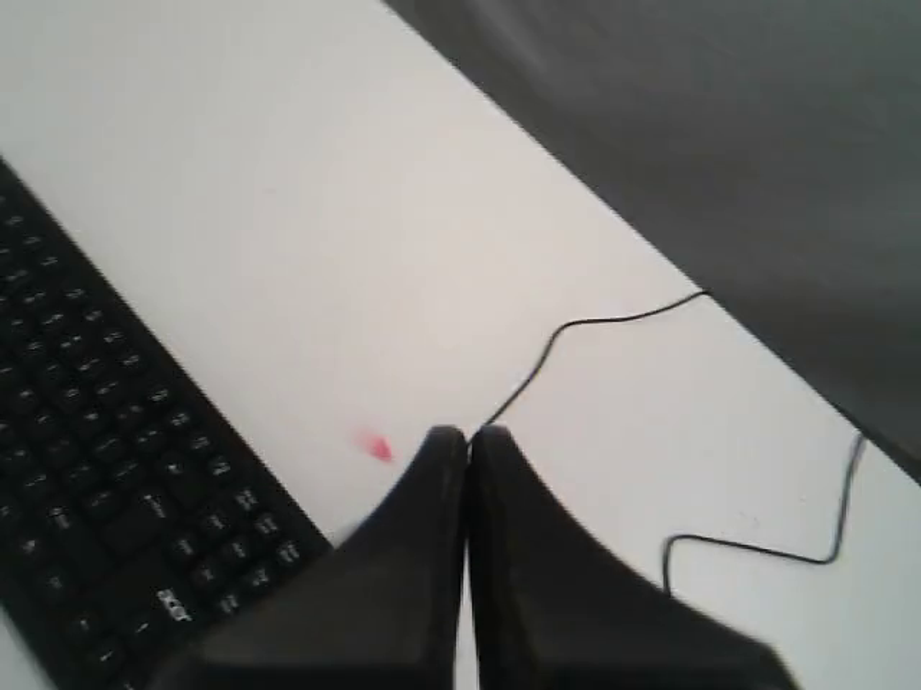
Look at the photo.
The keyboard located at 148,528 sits 32.1 centimetres from the gripper's fingertips.
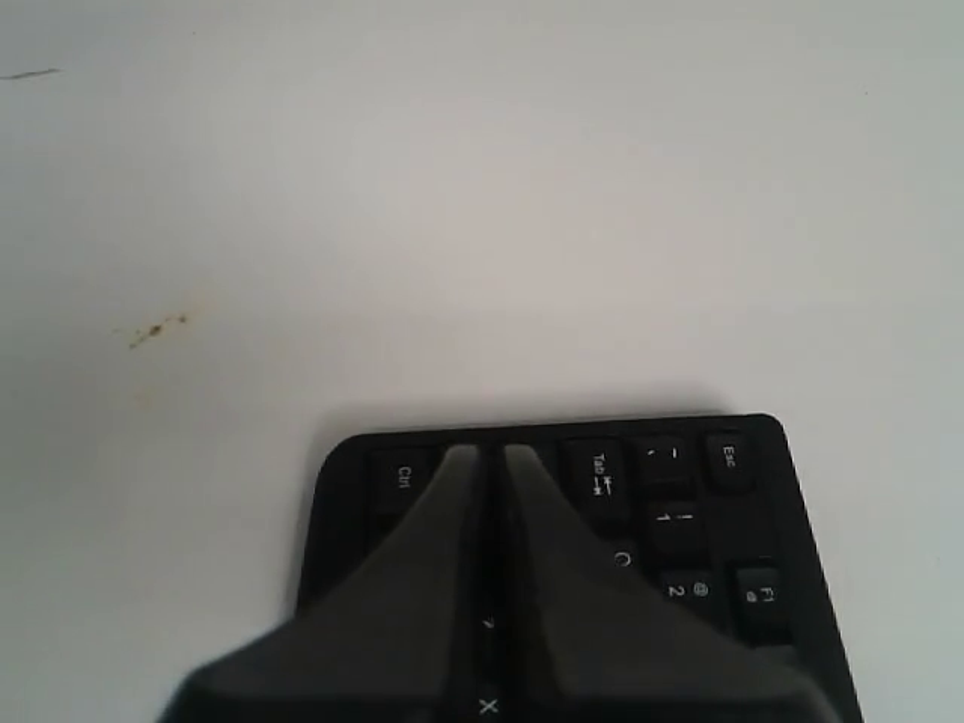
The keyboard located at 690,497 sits 10.8 centimetres from the gripper's fingertips.
